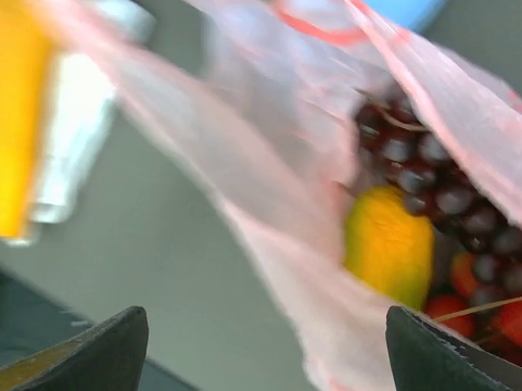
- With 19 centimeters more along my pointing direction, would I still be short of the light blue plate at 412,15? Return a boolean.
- true
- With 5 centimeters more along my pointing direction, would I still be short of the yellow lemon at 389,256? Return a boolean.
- true
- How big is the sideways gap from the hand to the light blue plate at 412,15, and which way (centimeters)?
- 10.4 centimeters to the right
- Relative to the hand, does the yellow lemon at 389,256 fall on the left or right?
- right
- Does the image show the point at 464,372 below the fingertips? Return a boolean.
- true
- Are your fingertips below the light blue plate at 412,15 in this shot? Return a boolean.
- true
